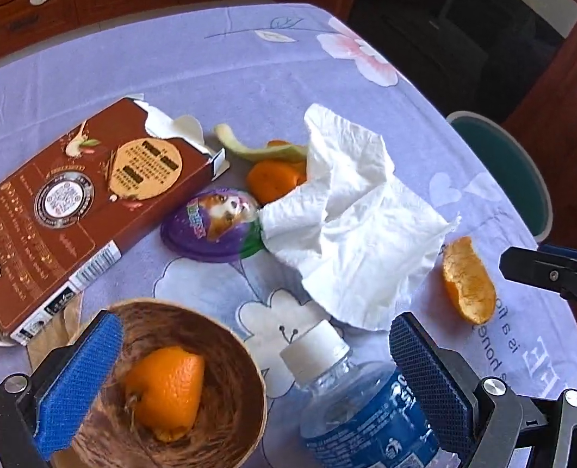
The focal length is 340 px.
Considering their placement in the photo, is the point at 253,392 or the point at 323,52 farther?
the point at 323,52

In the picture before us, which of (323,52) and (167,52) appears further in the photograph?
(323,52)

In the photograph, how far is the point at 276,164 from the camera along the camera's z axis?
213mm

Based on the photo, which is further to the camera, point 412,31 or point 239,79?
point 412,31

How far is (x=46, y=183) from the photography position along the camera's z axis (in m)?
0.178

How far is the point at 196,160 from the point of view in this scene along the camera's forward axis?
20.8 cm

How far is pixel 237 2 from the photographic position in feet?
3.887

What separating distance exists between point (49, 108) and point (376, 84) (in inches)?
13.47

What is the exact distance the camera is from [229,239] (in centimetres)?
20.1

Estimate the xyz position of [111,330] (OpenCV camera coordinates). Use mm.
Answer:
(-58, 33, 96)

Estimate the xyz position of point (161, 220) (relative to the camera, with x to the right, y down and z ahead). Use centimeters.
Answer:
(-8.1, -0.9, 20.3)

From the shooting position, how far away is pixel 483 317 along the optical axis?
0.724 ft

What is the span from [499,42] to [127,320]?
33.10 inches

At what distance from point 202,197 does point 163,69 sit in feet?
0.565

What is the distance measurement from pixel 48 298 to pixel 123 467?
0.100 metres

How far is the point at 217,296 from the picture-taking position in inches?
7.77

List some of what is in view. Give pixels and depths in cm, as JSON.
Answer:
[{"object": "purple lid", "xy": [212, 225], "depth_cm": 19.6}, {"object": "orange peel", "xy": [168, 390], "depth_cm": 14.2}, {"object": "crumpled white tissue", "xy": [349, 218], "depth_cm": 22.4}, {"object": "coconut-shell bowl", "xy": [227, 414], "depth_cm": 15.3}, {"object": "purple flowered cloth", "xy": [209, 56], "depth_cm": 30.6}, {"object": "brown carton", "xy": [73, 213], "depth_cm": 17.3}]

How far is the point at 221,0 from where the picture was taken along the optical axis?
1145 millimetres
